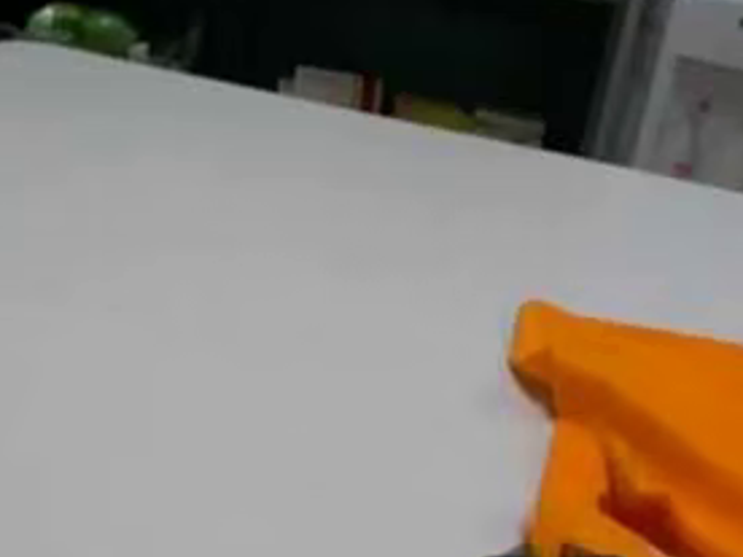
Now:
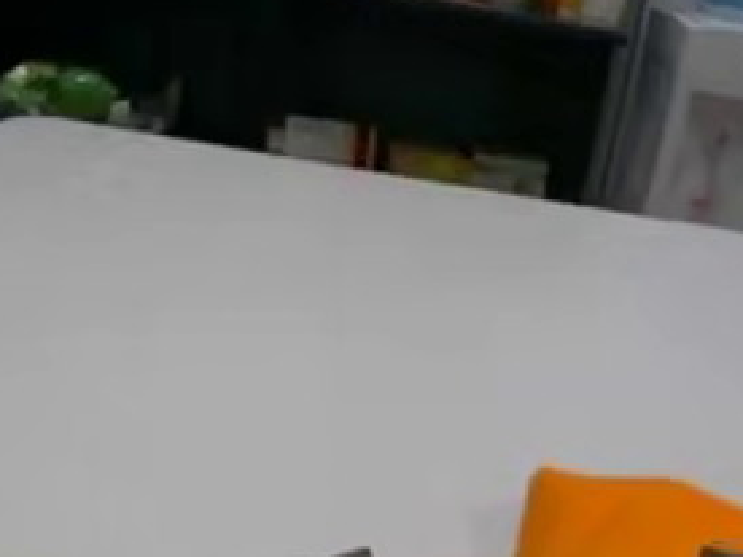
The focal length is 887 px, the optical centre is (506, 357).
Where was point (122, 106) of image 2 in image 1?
[141, 48]
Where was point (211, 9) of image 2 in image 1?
out of view
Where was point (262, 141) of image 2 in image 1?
[272, 87]
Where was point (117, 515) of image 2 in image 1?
[30, 326]
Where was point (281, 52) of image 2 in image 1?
[294, 4]
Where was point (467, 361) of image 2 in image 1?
[349, 251]
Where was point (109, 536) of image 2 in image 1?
[20, 338]
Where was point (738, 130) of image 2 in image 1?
[721, 97]
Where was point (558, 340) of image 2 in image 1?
[437, 242]
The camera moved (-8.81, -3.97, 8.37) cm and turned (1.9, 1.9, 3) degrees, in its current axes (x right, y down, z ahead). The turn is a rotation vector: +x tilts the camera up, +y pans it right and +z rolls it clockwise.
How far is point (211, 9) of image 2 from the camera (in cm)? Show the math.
Same point in image 1: out of view, so can't triangulate
Estimated depth ≈ 170.6 cm
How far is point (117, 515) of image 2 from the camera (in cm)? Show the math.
Same point in image 1: (30, 326)
Lens distortion: small
With the camera's turn undone = (30, 326) rotated by (-1.9, -1.9, -3) degrees = (-9, 381)
Shift in y = 381 − 515 = -134 px
Pixels from centre = 381 − 357 = 24 px
Depth = (focal length × move down − pixels from centre × move ahead) ÷ shift = (887 × (-3.97) − 24 × 8.37) ÷ (-134) = (-3521.39 − 200.88) ÷ (-134) = -3722.27 ÷ (-134) = 27.8 cm
